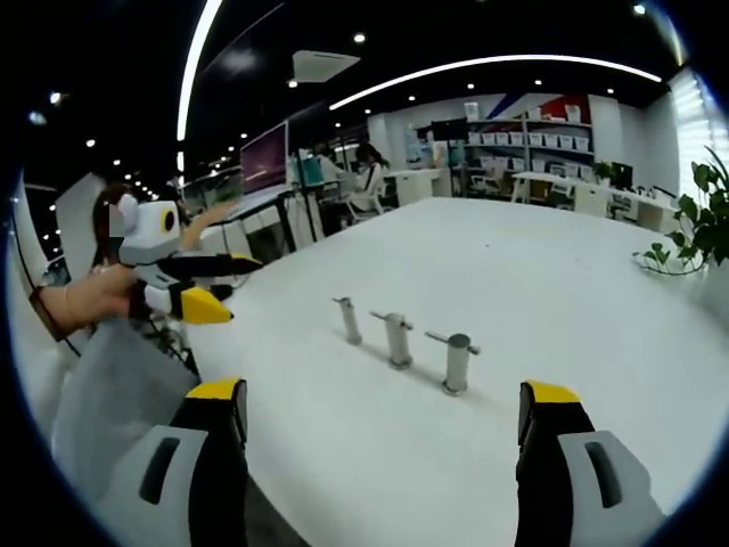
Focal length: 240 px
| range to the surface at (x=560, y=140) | 305 centimeters |
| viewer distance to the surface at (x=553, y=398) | 7 centimeters |
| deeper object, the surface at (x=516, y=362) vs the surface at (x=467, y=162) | the surface at (x=467, y=162) |
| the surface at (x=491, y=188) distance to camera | 389 centimeters |
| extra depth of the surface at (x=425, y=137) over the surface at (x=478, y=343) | 462 centimeters |
